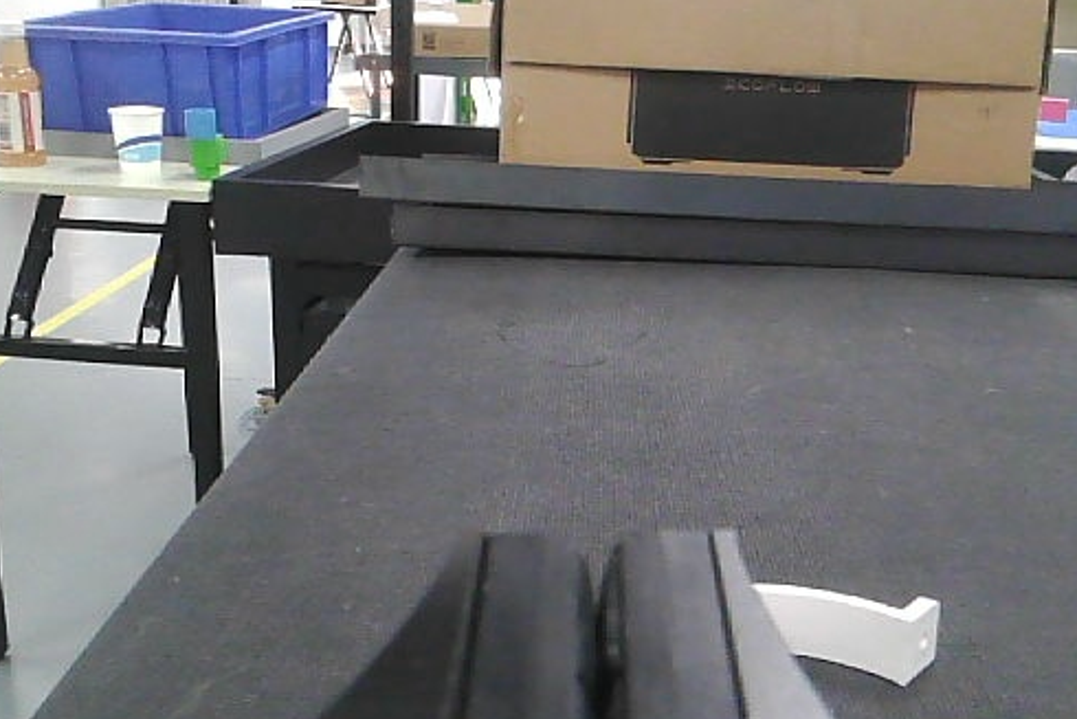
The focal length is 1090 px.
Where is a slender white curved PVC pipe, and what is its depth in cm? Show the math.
Pixel: (849, 625)
Edge pixels: (842, 664), (848, 594)
Size in pixels = √((848 − 842)² + (664 − 594)²) = 70 px
Physical size ≈ 2.6 cm
Distance from the camera = focal length × physical size ÷ size in pixels = 1090 × 2.6 ÷ 70 = 40.5 cm
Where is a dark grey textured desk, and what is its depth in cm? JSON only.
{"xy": [998, 410], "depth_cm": 64.7}
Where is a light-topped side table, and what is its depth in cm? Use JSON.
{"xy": [84, 174], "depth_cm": 136.1}
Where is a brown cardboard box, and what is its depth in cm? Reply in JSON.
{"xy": [779, 25], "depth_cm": 91.0}
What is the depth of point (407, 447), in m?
0.570
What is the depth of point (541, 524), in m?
0.495
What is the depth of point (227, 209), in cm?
131.1
